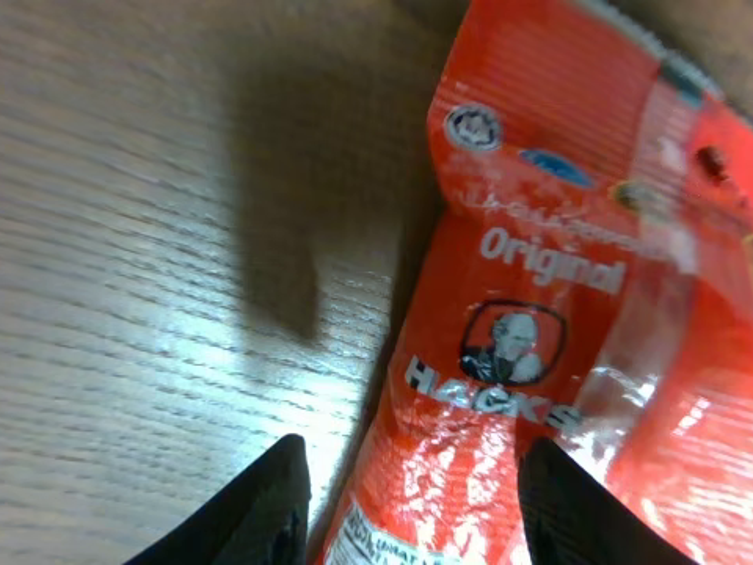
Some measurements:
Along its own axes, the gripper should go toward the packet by 4.4cm right and 2.3cm up.
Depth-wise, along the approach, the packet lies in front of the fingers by 1.2cm.
